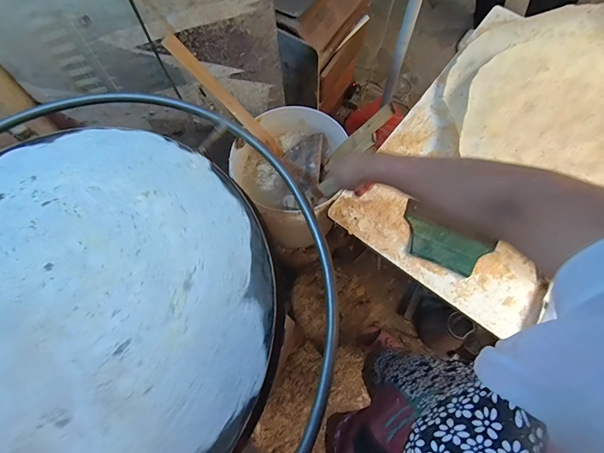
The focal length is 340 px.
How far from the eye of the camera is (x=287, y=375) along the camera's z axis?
1.264 m

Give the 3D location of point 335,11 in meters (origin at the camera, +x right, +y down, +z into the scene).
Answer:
(0.117, -0.737, 1.178)

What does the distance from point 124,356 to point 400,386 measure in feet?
1.295

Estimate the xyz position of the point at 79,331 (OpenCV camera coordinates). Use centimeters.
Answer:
(-31.8, 15.0, 49.1)

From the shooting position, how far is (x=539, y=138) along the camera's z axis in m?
0.755

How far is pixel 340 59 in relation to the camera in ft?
4.195

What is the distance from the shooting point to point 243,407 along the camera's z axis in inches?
18.11

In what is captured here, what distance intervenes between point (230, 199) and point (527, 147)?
2.110 feet

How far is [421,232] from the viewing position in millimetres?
720

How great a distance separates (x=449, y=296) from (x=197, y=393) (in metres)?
0.490

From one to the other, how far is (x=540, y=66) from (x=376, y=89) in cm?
87.1

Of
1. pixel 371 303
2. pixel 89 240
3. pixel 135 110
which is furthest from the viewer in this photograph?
pixel 371 303

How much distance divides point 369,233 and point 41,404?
23.75 inches

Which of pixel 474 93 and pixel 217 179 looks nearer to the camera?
pixel 217 179

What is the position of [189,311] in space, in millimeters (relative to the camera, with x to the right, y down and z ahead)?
(-165, 124, 504)

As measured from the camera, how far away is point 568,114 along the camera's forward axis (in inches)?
30.41

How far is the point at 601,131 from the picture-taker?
758 mm

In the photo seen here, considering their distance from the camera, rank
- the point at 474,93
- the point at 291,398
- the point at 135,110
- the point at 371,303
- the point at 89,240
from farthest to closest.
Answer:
1. the point at 291,398
2. the point at 371,303
3. the point at 135,110
4. the point at 474,93
5. the point at 89,240

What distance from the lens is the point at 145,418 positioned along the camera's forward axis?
454mm

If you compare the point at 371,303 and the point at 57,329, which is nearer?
the point at 57,329

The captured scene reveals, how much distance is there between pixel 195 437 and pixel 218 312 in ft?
0.526

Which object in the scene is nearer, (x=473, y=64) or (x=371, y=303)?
(x=473, y=64)

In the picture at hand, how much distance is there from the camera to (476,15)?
1634 mm
